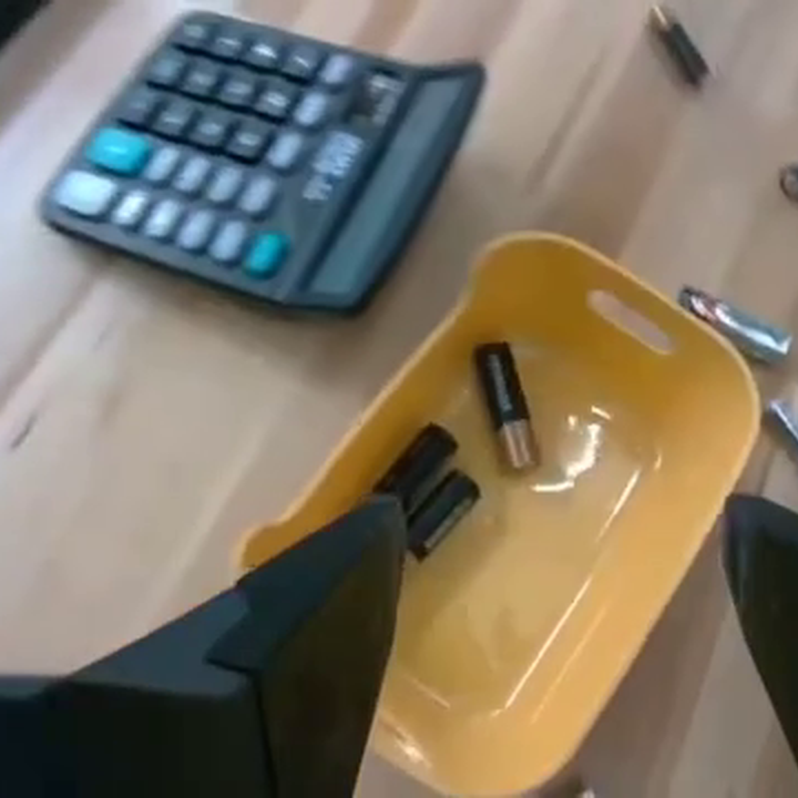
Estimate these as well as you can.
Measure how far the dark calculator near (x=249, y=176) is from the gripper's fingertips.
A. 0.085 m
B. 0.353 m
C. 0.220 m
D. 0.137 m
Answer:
C
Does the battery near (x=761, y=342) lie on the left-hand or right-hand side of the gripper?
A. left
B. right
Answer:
B
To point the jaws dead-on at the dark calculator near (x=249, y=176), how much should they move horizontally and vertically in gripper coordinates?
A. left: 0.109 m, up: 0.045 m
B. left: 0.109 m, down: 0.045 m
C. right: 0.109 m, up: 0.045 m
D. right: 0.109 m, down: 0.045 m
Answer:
A
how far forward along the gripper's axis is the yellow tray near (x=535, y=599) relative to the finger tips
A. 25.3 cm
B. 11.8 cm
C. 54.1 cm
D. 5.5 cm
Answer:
B
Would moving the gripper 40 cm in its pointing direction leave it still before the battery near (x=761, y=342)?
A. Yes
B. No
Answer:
B
